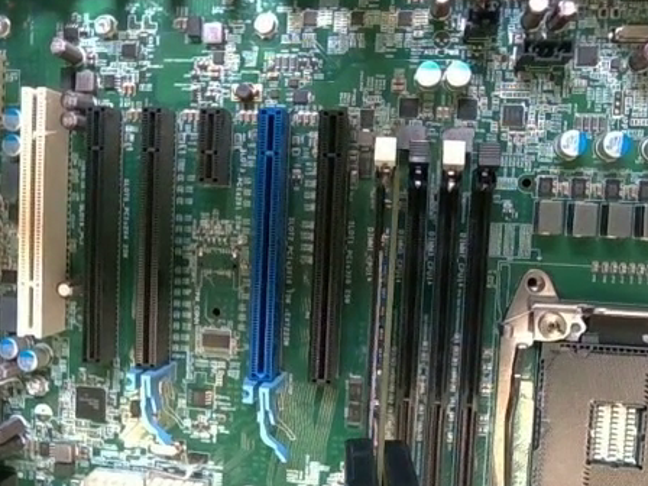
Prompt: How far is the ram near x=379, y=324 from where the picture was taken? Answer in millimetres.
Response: 192

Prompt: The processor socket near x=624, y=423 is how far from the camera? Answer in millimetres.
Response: 182

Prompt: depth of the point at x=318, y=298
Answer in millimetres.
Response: 190

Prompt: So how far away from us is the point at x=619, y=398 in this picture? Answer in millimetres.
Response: 181

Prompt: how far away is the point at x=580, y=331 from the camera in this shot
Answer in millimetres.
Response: 181

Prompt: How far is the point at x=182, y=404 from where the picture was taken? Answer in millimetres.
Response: 206

